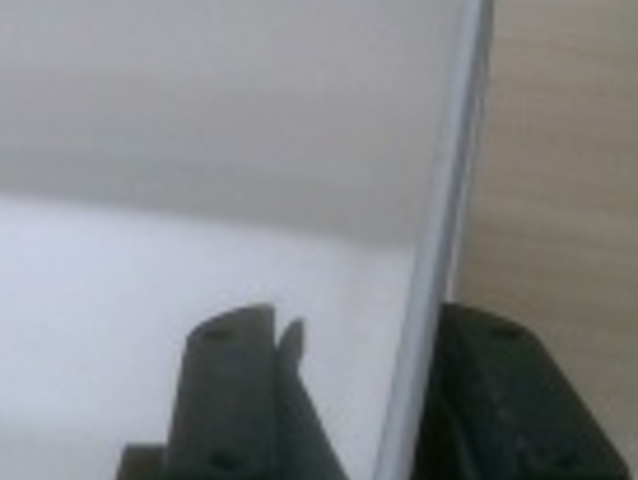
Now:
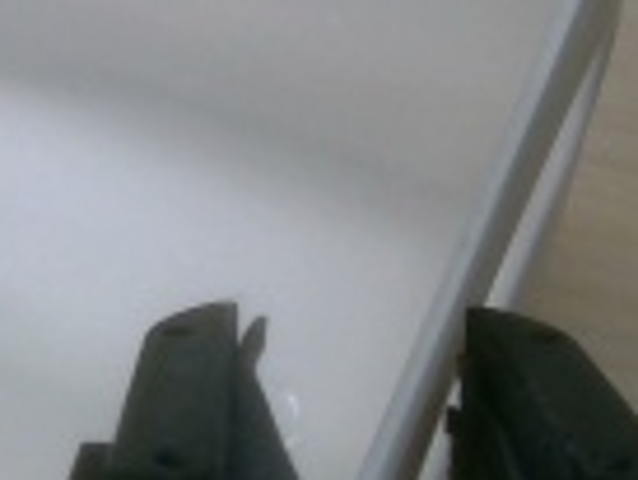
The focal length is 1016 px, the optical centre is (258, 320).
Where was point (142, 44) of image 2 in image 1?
[12, 141]
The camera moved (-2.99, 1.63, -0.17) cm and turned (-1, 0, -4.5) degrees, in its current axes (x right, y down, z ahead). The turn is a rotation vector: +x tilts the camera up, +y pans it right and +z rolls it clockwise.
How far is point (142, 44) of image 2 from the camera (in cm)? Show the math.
Same point in image 1: (12, 141)
Lens distortion: small
With the camera's turn undone = (12, 141) rotated by (1, 0, 4.5) degrees = (27, 104)
Parallax in x = 27 - 142 = -115 px
Pixels from centre = 27 - 258 = -231 px
Depth = (focal length · move right - pixels from centre · move ahead) / parallax = (1016 · (-2.99) - (-231) · (-0.17)) / (-115) = (-3037.84 - 39.27) / (-115) = -3077.11 / (-115) = 26.8 cm
